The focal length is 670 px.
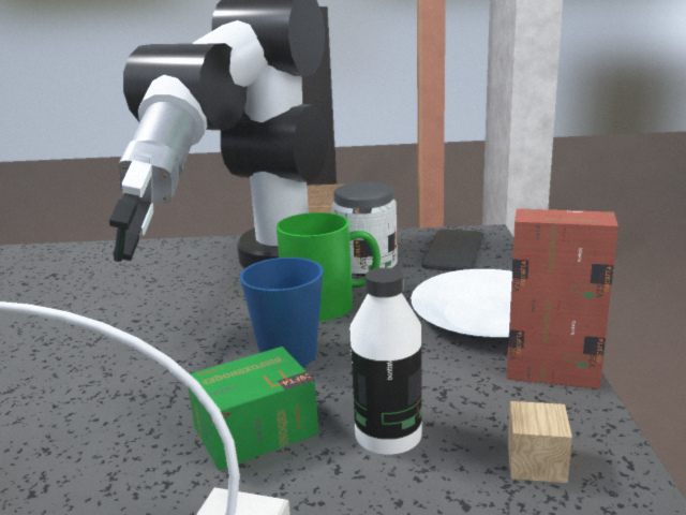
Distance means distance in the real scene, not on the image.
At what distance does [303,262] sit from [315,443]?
0.683 ft

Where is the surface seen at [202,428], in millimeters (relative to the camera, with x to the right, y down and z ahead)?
(-121, 146, 571)

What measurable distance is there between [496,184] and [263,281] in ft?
6.84

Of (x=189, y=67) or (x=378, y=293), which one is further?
(x=189, y=67)

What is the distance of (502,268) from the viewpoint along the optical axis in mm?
905

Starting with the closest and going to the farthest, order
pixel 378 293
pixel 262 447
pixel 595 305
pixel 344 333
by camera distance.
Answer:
1. pixel 378 293
2. pixel 262 447
3. pixel 595 305
4. pixel 344 333

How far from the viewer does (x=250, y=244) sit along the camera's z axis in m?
0.94

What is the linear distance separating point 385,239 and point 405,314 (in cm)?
36.8

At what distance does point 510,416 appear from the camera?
0.54m

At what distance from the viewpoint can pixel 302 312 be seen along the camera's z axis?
66.2 cm

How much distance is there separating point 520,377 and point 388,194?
0.32 meters

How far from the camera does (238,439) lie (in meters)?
0.55

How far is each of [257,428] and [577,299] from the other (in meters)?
0.30

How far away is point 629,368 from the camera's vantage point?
2.12m

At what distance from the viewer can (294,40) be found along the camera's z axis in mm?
817

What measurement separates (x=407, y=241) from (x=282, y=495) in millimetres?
560

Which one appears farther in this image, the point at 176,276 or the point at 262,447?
the point at 176,276

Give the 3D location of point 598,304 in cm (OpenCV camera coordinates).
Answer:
(23.0, 4.2, 59.9)

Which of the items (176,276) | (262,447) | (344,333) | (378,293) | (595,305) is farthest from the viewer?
(176,276)

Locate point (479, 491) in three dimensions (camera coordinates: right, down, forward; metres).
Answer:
(0.105, 0.180, 0.511)

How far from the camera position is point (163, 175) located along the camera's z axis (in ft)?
2.29

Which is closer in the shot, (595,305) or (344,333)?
(595,305)

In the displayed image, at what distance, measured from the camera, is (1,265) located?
3.299 feet
